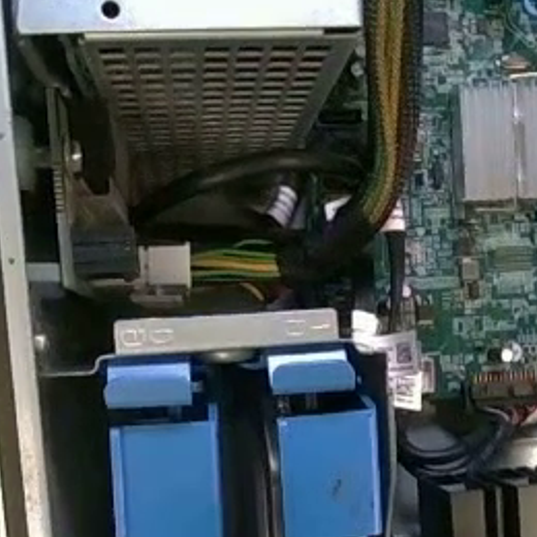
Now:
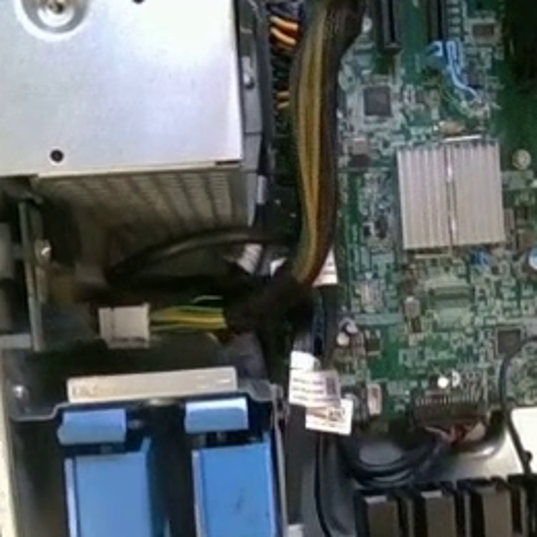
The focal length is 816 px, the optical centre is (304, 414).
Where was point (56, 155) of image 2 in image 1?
[110, 9]
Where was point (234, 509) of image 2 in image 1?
[329, 495]
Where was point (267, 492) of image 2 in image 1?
[371, 473]
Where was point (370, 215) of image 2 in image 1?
[423, 162]
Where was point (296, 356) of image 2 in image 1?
[358, 316]
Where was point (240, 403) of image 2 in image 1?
[341, 357]
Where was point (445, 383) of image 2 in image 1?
[508, 357]
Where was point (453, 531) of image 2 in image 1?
out of view
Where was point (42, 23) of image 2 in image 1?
out of view
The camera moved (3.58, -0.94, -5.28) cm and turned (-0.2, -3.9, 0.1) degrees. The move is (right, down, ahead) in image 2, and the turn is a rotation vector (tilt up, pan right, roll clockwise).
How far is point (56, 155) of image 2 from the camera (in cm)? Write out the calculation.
Same point in image 1: (110, 9)
Lens distortion: small
Corrected for the turn = (110, 9) rotated by (0.2, 3.9, -0.1) degrees = (167, 11)
Parallax in y = 11 − 155 = -144 px
Pixels from centre = 11 − 414 = -403 px
Depth = (focal length × move down − pixels from centre × move ahead) / parallax = (816 × (-0.94) − (-403) × (-5.28)) / (-144) = (-767.04 − 2127.84) / (-144) = -2894.88 / (-144) = 20.1 cm
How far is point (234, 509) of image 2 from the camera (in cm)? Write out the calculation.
Same point in image 1: (329, 495)
Lens distortion: small
Corrected for the turn = (329, 495) rotated by (0.2, 3.9, -0.1) degrees = (385, 492)
Parallax in x = 385 − 234 = 151 px
Pixels from centre = 385 − 304 = 81 px
Depth = (focal length × move right − pixels from centre × move ahead) / parallax = (816 × 3.58 − 81 × (-5.28)) / 151 = (2921.28 − (-427.68)) / 151 = 3348.96 / 151 = 22.2 cm
